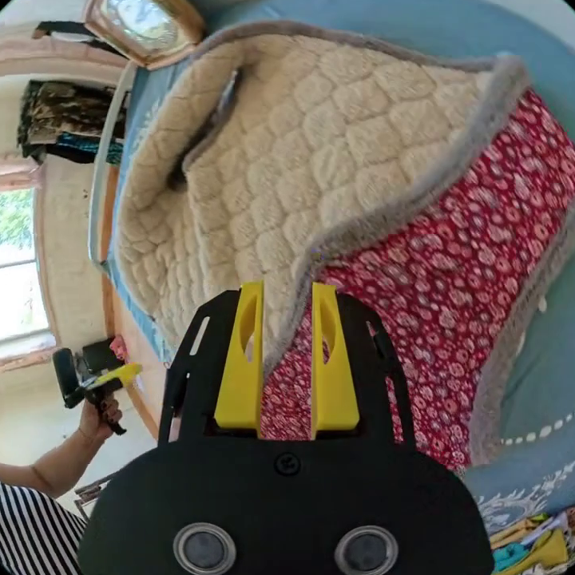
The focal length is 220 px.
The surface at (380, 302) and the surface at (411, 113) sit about 172 millimeters from each other.
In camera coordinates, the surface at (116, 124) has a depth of 993 millimeters.
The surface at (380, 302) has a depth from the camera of 190 millimeters.
